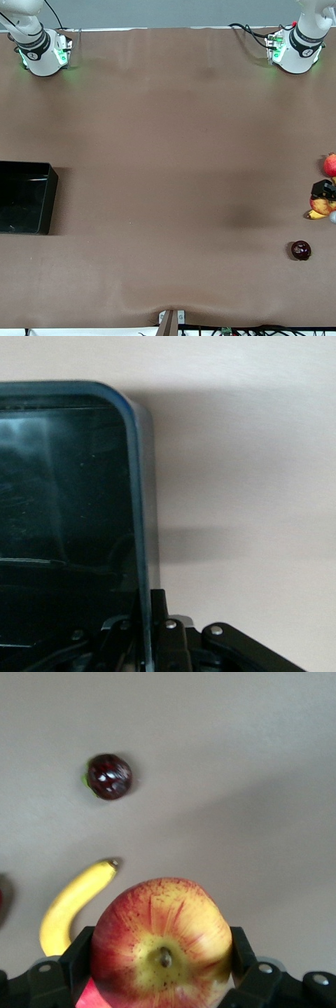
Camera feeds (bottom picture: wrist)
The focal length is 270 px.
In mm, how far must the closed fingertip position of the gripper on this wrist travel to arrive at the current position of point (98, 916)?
302

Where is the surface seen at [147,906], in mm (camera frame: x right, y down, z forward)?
(-9, 31, 126)

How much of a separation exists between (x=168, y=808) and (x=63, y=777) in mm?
155

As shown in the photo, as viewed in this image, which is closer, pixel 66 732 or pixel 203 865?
pixel 66 732

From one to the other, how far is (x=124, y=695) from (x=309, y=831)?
347 millimetres

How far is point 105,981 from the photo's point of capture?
0.407 ft

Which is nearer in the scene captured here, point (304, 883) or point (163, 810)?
point (163, 810)

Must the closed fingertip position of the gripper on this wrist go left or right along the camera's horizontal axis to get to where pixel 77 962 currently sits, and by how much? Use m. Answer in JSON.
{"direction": "left", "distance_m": 0.039}

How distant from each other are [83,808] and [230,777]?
222 millimetres

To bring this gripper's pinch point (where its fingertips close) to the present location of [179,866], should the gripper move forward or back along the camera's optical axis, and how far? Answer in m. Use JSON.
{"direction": "forward", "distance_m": 0.265}

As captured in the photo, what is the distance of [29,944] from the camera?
44.0 cm

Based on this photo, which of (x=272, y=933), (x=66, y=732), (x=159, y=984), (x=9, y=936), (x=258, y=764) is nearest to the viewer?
(x=159, y=984)

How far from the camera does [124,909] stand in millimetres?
129

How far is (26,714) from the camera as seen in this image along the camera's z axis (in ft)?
1.218

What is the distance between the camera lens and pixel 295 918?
0.462 m

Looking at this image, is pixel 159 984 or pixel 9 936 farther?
pixel 9 936

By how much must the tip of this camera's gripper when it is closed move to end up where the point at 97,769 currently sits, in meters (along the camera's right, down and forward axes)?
(-0.086, -0.152, 0.180)

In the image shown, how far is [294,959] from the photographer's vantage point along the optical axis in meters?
0.480

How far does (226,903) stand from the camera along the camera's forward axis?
44.8cm

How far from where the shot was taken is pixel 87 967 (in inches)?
5.50

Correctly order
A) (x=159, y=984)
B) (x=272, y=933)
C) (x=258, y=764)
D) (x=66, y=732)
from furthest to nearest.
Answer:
(x=272, y=933) → (x=258, y=764) → (x=66, y=732) → (x=159, y=984)

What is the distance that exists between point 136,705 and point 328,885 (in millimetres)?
422

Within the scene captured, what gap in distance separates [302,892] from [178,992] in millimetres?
403

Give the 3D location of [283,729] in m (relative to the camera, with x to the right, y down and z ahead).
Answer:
(0.172, -0.165, 0.395)

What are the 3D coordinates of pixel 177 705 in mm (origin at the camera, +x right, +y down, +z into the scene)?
(13, -189, 380)

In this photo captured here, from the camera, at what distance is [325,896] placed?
0.457 m
